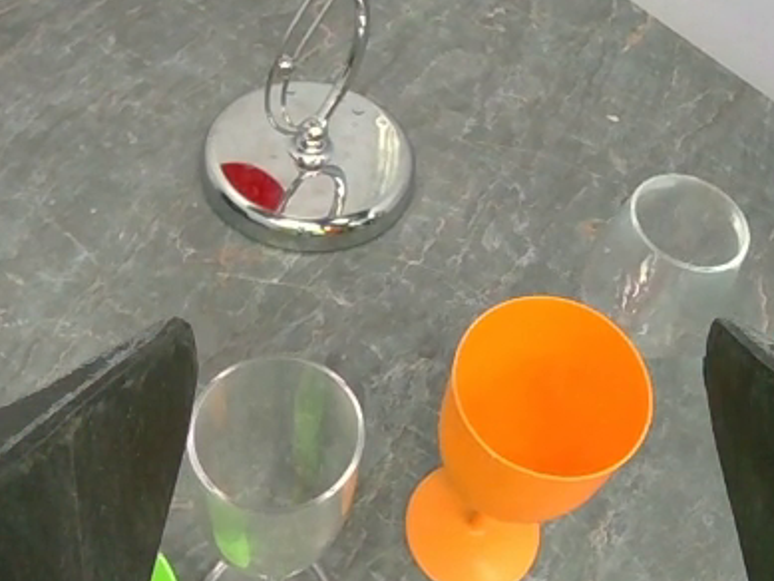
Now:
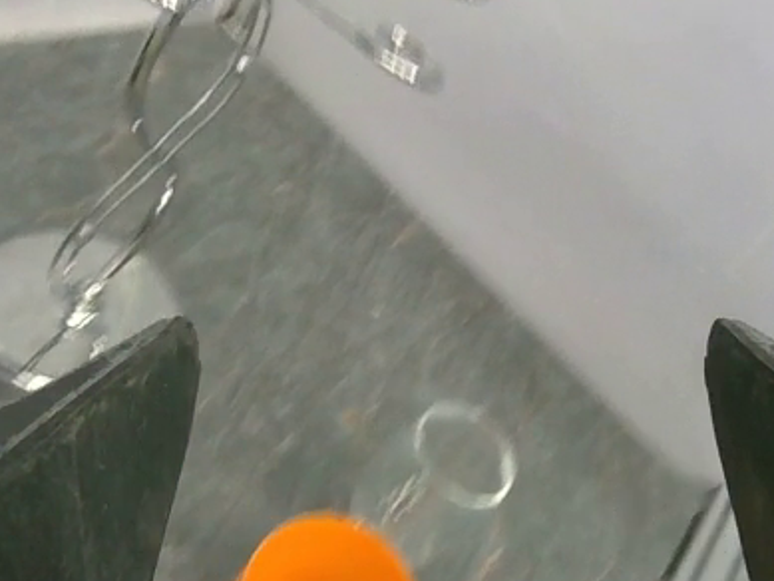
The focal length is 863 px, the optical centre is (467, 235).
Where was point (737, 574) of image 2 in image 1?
out of view
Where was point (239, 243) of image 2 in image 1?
[460, 70]
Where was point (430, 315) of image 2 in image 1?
[673, 114]
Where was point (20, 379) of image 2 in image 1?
[273, 220]
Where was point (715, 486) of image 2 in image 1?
out of view
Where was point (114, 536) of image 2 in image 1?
on the gripper
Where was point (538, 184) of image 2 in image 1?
out of view
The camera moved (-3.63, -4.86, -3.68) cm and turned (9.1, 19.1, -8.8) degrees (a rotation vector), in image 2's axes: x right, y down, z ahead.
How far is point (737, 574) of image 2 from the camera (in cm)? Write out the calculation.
In image 1: out of view, so can't triangulate
Depth: about 76.7 cm
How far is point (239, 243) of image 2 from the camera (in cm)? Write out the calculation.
In image 1: (460, 70)
Lens distortion: small
Without the rotation = (460, 70) rotated by (-9.1, -19.1, 8.8) degrees = (180, 183)
Shift in y = 183 - 243 = -60 px
Pixels from centre = 183 - 235 = -52 px
Depth = (focal length * move down - pixels from centre * move ahead) / shift = (863 * (-4.86) - (-52) * (-3.68)) / (-60) = (-4194.18 - 191.36) / (-60) = -4385.54 / (-60) = 73.1 cm
